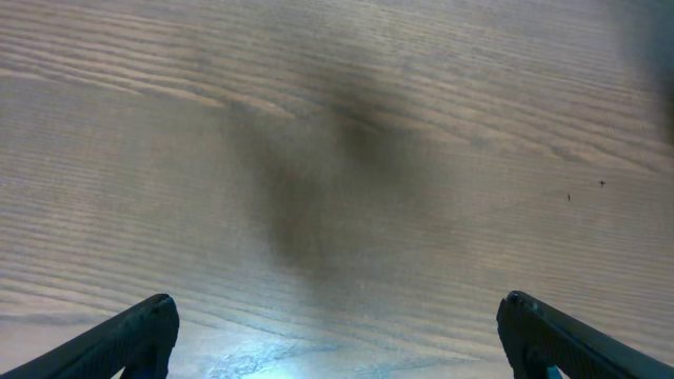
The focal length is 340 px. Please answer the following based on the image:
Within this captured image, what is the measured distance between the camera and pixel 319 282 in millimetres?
272

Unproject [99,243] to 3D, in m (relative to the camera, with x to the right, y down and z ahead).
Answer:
(-0.188, 0.042, 0.267)

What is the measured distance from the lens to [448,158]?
12.22 inches

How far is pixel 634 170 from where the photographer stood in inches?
12.69

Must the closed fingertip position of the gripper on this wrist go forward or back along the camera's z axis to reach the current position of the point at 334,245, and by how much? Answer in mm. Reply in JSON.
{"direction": "forward", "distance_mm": 186}

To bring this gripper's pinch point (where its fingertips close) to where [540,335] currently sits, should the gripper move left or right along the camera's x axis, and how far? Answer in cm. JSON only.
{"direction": "right", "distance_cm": 4.7}

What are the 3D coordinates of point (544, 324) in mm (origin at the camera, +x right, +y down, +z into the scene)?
(46, 30, 76)

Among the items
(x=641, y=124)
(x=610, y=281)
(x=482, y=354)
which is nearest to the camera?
(x=482, y=354)

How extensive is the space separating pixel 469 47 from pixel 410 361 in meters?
0.299

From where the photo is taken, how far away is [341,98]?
12.56 inches

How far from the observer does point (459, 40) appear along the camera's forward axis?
1.137 ft

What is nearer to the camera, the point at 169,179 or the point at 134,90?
the point at 169,179

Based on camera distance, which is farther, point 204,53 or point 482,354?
point 204,53

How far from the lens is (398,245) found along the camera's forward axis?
0.935 ft

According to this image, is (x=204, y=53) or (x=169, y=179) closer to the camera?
(x=169, y=179)

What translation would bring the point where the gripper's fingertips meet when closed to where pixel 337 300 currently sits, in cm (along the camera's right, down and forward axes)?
(0.0, 5.3, 17.4)

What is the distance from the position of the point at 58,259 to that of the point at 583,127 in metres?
0.474

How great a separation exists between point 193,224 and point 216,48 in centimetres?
17.0

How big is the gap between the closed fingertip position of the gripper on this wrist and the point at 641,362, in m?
0.066

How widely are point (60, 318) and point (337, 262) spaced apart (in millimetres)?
210

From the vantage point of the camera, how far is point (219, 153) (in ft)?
0.972

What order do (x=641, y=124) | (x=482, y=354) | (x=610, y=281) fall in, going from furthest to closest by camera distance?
(x=641, y=124) > (x=610, y=281) > (x=482, y=354)

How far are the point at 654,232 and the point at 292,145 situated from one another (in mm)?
336

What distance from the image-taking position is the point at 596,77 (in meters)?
0.348

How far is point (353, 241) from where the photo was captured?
283 mm

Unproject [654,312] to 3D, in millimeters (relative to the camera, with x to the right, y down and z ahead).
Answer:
(267, 103, 287)

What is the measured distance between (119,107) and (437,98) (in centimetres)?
29.1
